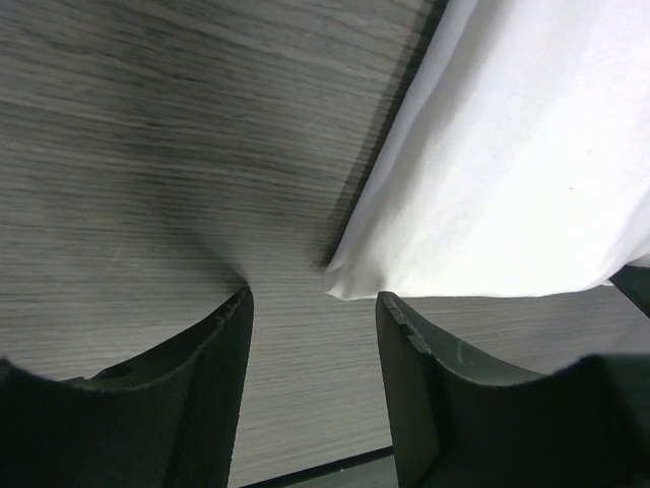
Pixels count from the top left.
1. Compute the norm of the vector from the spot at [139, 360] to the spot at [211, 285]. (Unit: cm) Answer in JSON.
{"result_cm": 6.0}
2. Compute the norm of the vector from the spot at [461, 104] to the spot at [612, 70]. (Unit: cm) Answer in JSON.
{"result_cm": 6.2}
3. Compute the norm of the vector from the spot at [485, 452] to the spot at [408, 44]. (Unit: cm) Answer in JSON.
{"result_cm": 10.3}
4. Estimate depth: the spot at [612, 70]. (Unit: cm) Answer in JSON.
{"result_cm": 13.4}
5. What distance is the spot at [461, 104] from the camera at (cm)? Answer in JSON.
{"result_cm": 11.8}
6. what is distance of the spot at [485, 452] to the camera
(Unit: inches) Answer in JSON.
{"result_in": 2.3}
